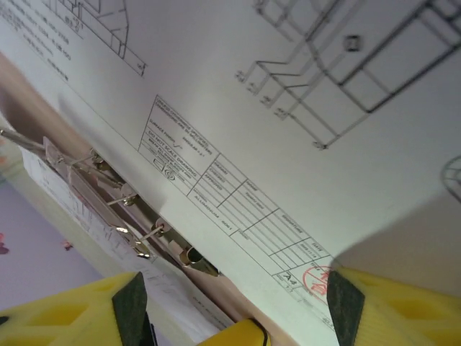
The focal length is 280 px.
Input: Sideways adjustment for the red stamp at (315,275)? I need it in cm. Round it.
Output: 3 centimeters to the right, approximately.
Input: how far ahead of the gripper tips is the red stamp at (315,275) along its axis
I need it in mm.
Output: 6 millimeters or so.
